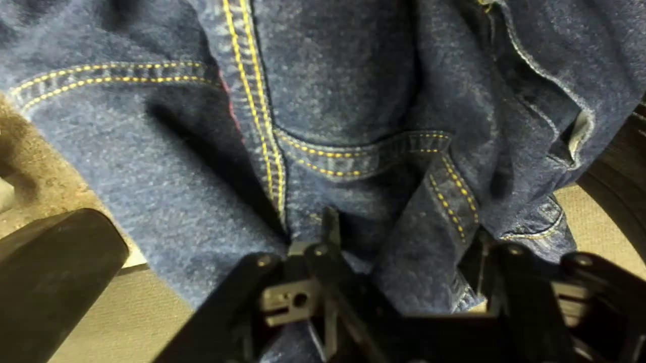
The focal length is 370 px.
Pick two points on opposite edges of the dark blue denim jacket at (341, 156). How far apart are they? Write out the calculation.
Real size ≈ 26.5 cm
Opposite edges: (64, 156), (595, 156)
Size in the image = 595 - 64 = 531 px
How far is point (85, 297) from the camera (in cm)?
92.1
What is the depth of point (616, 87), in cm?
17.6
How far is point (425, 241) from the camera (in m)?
0.14
